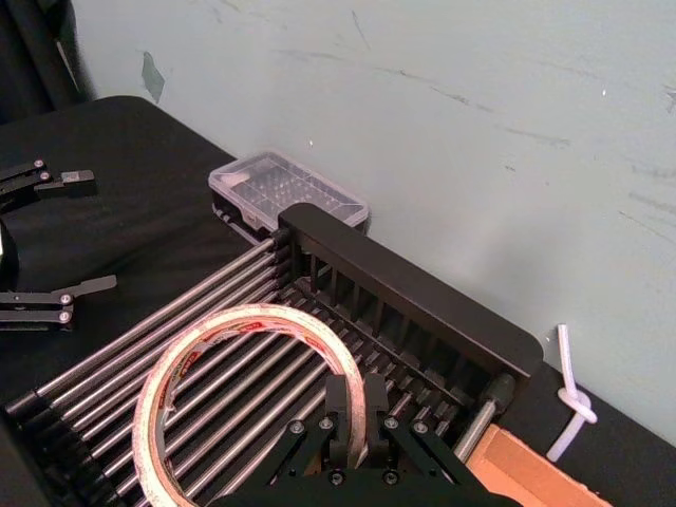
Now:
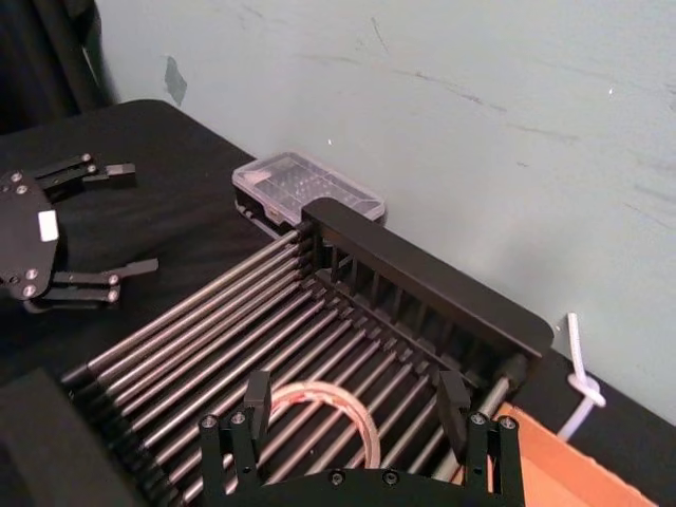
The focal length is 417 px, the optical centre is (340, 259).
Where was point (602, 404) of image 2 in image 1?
[593, 419]
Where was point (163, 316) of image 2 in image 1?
[124, 335]
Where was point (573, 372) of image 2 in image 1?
[563, 386]
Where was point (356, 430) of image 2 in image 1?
hidden
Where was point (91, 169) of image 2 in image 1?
[44, 176]
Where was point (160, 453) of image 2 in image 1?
[121, 483]
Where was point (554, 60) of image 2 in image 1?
[543, 59]
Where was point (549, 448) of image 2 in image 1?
[538, 471]
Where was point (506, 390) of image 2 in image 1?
[492, 413]
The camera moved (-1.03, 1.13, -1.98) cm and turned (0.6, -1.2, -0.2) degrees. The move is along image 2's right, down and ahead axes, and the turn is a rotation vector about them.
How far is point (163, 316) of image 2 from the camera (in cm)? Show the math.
Same point in image 1: (124, 335)
Lens distortion: small
Without the rotation = (124, 335) rotated by (-0.6, 1.2, 0.2) degrees = (134, 338)
Disparity in x = 134 - 163 = -29 px
Pixels from centre = 134 - 340 = -206 px
Depth = (focal length * move right - pixels from centre * move ahead) / disparity = (417 * (-1.03) - (-206) * (-1.98)) / (-29) = (-429.51 - 407.88) / (-29) = -837.39 / (-29) = 28.9 cm
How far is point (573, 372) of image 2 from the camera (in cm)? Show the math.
Same point in image 1: (563, 386)
Lens distortion: small
Without the rotation = (563, 386) rotated by (-0.6, 1.2, 0.2) degrees = (575, 393)
Disparity in y = 393 - 372 = 21 px
Pixels from centre = 393 - 259 = 134 px
Depth = (focal length * move down - pixels from centre * move ahead) / disparity = (417 * 1.13 - 134 * (-1.98)) / 21 = (471.21 - (-265.32)) / 21 = 736.53 / 21 = 35.1 cm
